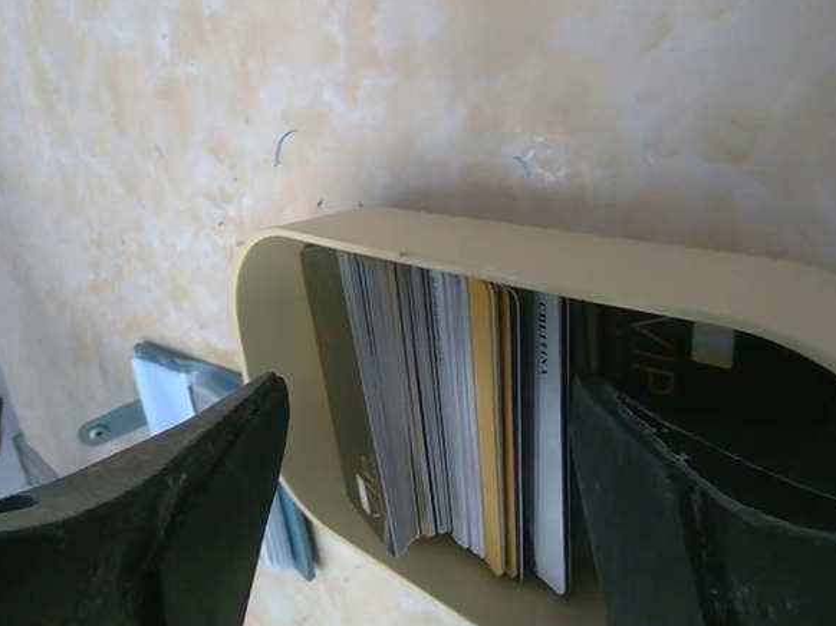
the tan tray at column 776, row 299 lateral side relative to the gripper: Right
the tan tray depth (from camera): 0.102 m
